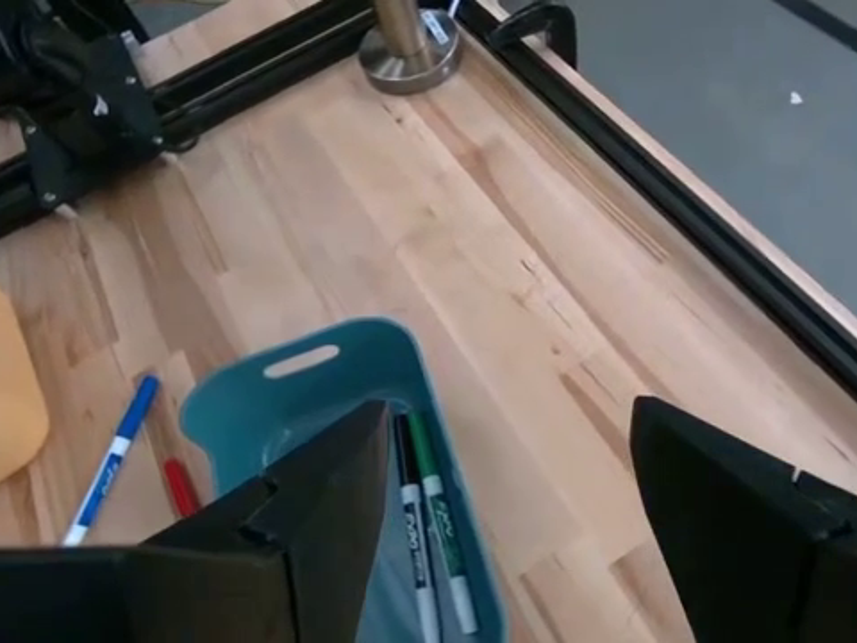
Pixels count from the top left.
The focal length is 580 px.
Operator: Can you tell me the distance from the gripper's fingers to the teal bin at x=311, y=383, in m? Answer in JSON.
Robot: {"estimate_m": 0.28}
